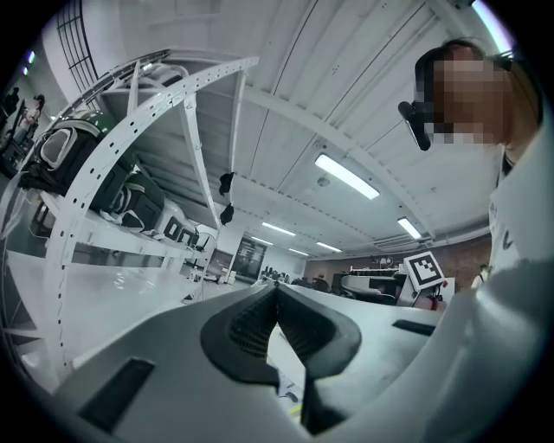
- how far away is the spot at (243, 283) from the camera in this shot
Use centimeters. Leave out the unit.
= 480.2
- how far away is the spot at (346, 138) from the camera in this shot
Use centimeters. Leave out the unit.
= 145.3
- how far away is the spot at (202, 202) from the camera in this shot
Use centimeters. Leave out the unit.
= 102.4
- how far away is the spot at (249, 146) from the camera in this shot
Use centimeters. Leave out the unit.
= 209.2
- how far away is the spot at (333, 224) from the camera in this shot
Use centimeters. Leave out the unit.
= 360.8
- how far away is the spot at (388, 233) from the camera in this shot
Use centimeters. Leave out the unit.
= 329.1
